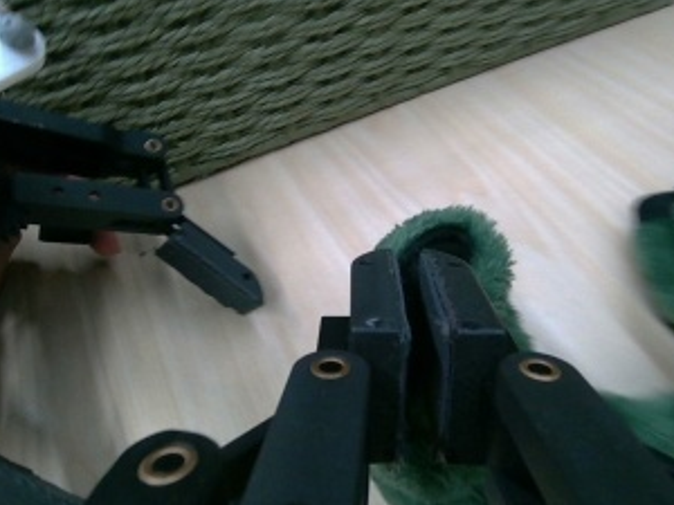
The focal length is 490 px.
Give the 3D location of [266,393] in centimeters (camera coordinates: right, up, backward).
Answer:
(-2.5, -5.0, -17.4)

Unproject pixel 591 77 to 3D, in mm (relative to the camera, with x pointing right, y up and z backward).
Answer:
(140, 96, -261)

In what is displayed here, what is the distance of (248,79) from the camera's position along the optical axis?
8.59 inches

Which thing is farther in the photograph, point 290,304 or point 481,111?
point 481,111

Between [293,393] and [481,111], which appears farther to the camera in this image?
[481,111]

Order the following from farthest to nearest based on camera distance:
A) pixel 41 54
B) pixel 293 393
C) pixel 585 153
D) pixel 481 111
pixel 481 111 → pixel 585 153 → pixel 41 54 → pixel 293 393

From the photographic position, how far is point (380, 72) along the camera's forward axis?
245mm

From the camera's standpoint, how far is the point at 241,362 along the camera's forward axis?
0.183 meters

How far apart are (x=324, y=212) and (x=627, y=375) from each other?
136 millimetres

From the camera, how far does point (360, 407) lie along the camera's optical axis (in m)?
0.062

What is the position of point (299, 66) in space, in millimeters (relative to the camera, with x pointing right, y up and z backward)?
(-17, 85, -224)

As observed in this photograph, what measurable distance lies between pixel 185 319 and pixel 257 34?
0.400 ft

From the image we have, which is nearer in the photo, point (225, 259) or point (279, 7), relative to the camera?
point (225, 259)

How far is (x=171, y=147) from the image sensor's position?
0.742ft

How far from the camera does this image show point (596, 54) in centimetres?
27.3

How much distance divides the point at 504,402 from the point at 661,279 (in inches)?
4.99

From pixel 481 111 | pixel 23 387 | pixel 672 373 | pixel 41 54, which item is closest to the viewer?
pixel 41 54

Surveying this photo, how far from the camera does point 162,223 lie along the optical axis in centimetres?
17.5

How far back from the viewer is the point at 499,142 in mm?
238

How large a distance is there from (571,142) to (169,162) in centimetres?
19.2

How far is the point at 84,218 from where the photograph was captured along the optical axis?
16.3cm

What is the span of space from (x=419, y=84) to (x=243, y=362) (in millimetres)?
171
